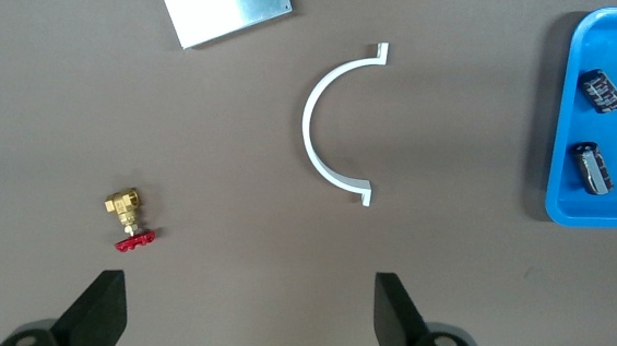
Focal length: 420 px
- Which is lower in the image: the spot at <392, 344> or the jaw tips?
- The spot at <392, 344> is lower in the image.
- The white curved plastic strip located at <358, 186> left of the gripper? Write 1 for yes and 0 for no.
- 0
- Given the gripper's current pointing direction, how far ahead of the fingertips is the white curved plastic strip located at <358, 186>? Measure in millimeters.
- Estimated 361 millimeters.
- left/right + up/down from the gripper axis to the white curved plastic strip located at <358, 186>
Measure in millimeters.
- It's 112 millimeters to the right and 32 millimeters down in the gripper's frame.
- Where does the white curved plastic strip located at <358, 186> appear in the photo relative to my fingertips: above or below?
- The white curved plastic strip located at <358, 186> appears above the fingertips in the photo.
